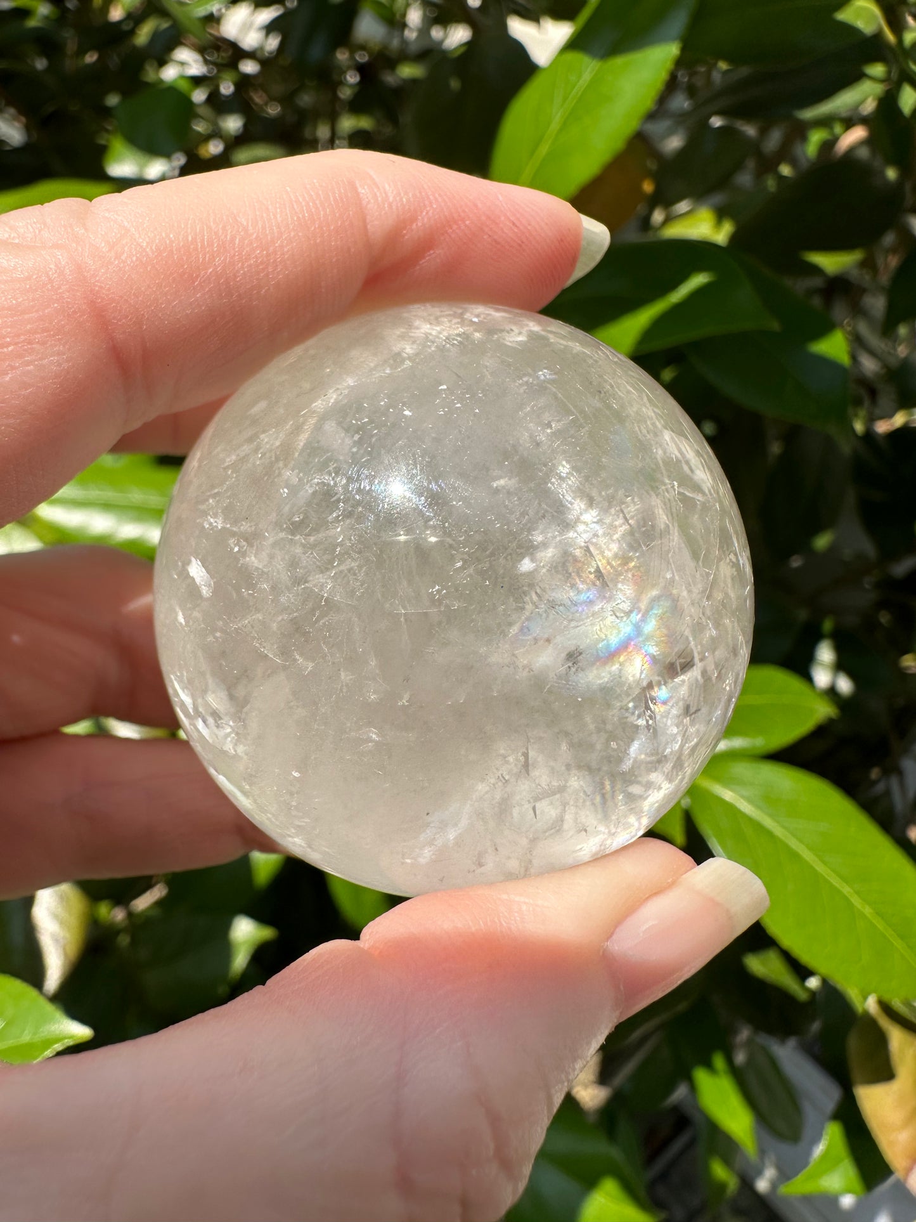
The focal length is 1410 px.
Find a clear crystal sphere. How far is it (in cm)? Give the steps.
Pixel: (453, 598)
Endpoints: (155, 588), (751, 607)
Span in pixels = √((751 − 155)² + (607 − 588)²) = 596 px
Real span ≈ 5.3 cm
Distance = focal length × real span ÷ span in pixels = 1410 × 5.3 ÷ 596 = 12.5 cm
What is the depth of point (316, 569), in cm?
12.3
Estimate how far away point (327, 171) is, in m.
0.156
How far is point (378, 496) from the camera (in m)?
0.122
